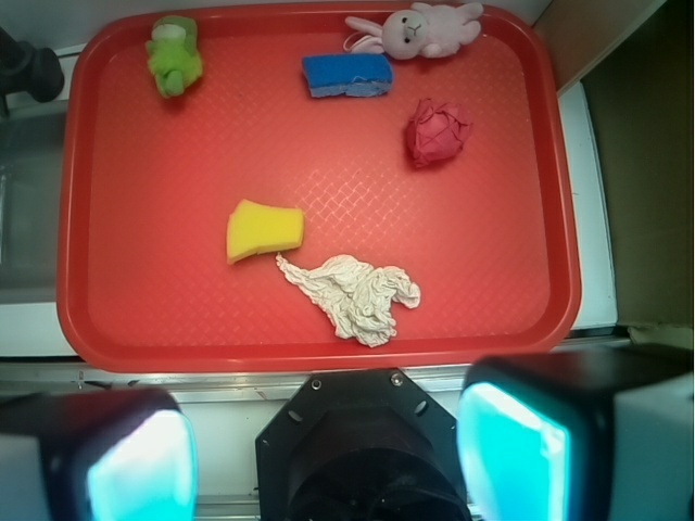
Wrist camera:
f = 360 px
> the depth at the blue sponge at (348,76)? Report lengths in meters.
About 0.296 meters.
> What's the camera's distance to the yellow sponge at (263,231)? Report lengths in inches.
About 11.2 inches.
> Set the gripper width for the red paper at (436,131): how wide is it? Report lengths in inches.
About 1.9 inches.
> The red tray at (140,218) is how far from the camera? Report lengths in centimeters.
About 29.6 centimeters.
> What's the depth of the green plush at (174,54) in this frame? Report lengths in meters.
About 0.282 meters.
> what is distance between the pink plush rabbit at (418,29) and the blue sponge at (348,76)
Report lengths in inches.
About 2.8 inches.
